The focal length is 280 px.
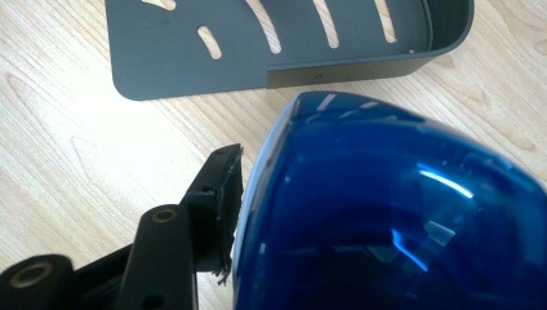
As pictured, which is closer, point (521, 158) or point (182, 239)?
point (182, 239)

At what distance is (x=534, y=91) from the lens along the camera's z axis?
0.20 meters

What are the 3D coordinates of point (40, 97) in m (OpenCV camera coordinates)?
(-0.156, -0.038, 0.187)

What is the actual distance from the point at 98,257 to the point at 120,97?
0.11 metres

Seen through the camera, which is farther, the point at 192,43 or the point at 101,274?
the point at 192,43

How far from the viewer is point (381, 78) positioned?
0.20m

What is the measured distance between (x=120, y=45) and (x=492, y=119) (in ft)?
0.87

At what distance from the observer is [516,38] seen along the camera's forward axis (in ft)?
0.66

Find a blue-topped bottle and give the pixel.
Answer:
(387, 213)

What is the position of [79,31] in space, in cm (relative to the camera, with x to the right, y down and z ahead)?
(-13.1, -8.3, 18.8)

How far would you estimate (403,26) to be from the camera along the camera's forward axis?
0.20 m

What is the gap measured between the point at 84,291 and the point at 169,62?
16.0cm

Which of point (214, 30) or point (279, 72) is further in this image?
point (214, 30)

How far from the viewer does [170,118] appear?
0.625ft

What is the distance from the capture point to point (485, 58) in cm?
20.0

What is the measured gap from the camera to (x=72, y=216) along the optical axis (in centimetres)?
18.8

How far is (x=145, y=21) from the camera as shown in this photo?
0.619 feet

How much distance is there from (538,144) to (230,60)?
229 mm
